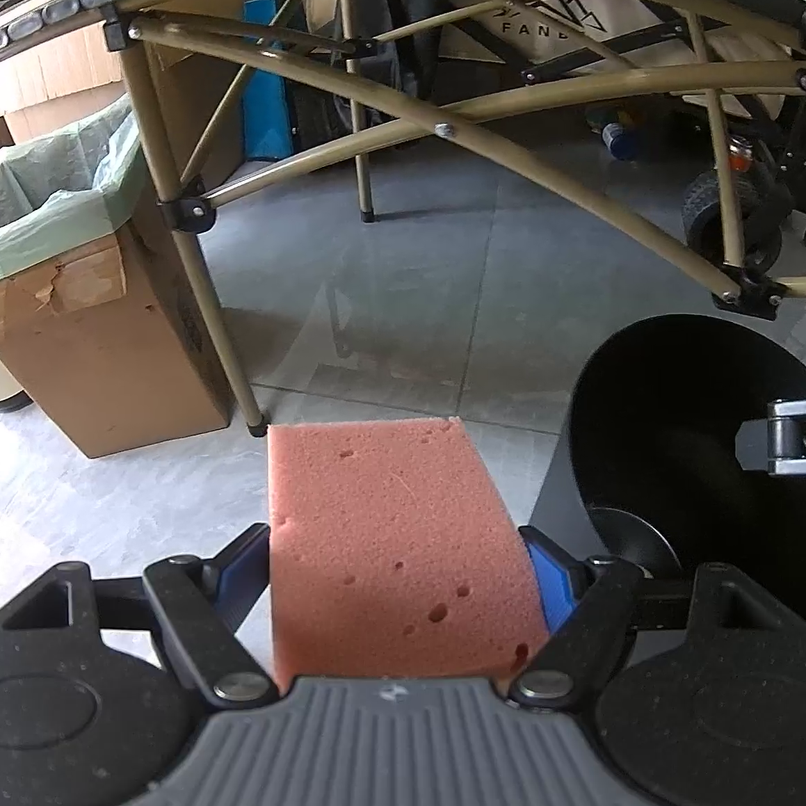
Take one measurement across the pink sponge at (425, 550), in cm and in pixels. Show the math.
Physical span ≈ 6.5 cm
Endpoints: (270, 558), (524, 545)
Span in pixels = √((524 − 270)² + (558 − 545)²) = 254 px
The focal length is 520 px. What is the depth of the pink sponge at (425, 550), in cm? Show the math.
Distance from the camera = focal length × physical span / span in pixels = 520 × 6.5 / 254 = 13.3 cm
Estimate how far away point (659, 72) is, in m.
0.192
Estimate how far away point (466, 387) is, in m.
0.621
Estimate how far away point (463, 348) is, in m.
0.657
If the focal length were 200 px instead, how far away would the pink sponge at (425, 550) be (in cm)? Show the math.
Distance from the camera = focal length × physical span / span in pixels = 200 × 6.5 / 254 = 5.1 cm
